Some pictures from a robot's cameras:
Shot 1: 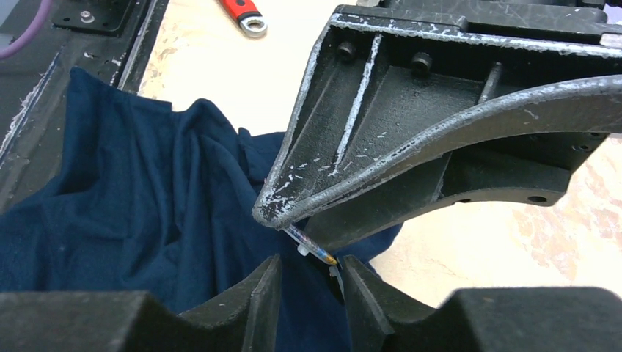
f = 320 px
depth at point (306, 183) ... 11.6 cm
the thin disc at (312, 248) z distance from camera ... 15.5 cm
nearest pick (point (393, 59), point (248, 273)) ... Point (393, 59)
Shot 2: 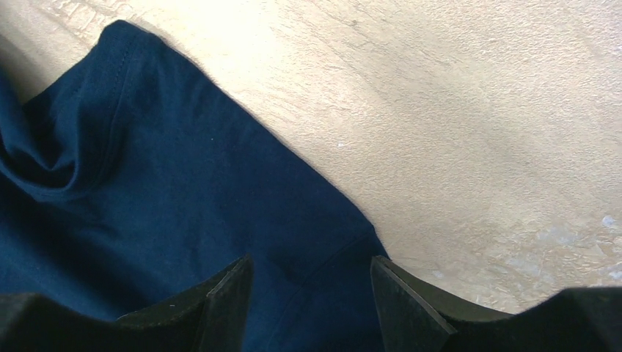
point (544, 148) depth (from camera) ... 12.8 cm
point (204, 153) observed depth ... 15.6 cm
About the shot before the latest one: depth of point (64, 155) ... 26.0 cm
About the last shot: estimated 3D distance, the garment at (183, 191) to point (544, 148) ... 16.5 cm
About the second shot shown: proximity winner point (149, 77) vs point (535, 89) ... Point (535, 89)
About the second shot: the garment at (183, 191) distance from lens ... 16.2 cm
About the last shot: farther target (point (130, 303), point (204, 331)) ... Point (130, 303)
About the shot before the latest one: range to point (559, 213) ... 33.8 cm
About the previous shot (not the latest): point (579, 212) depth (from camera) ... 34.3 cm
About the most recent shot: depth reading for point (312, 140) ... 14.6 cm
